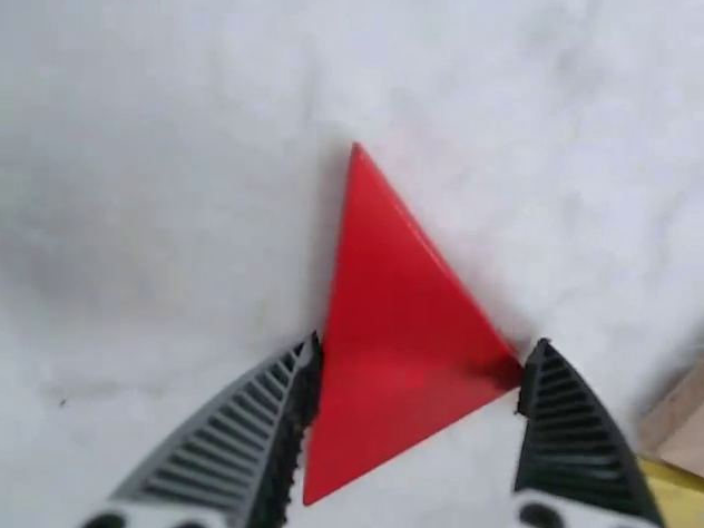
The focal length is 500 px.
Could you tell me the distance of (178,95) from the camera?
10.1 cm

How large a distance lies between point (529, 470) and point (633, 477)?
0.02m

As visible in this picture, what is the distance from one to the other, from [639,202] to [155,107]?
0.10m

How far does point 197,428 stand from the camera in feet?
0.30

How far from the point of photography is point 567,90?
0.10 m

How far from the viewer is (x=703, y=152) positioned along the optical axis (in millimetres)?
103

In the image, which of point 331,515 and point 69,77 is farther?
point 331,515

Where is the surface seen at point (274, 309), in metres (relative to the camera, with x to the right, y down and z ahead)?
(-0.019, 0.011, 0.121)

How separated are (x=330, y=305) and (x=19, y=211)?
72mm

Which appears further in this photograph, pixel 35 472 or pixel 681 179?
pixel 35 472

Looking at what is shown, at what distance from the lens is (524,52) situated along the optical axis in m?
0.10

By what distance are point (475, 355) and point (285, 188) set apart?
5.8cm

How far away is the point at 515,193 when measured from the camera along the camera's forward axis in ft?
0.35

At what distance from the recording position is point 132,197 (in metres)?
0.11

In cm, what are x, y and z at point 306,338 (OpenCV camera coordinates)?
(-1.1, 1.8, 12.1)

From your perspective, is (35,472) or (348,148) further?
(35,472)

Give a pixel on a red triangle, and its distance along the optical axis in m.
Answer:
[397, 331], 0.115 m

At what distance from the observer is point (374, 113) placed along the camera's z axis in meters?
0.10
